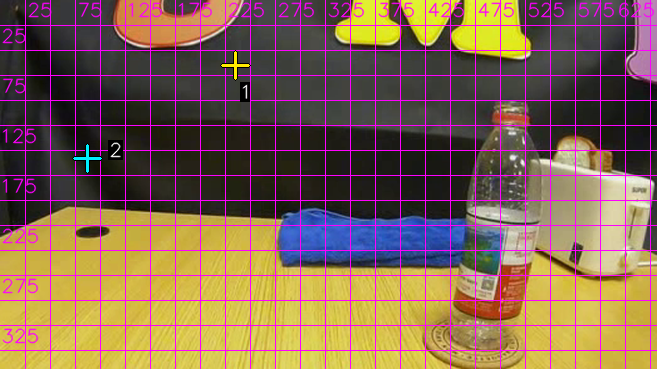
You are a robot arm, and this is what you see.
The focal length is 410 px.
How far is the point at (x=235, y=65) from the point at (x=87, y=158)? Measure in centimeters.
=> Around 35.1cm, point to point.
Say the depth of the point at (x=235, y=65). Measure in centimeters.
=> Somewhere near 65.0cm.
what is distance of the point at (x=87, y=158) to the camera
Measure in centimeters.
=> Depth: 67.8cm.
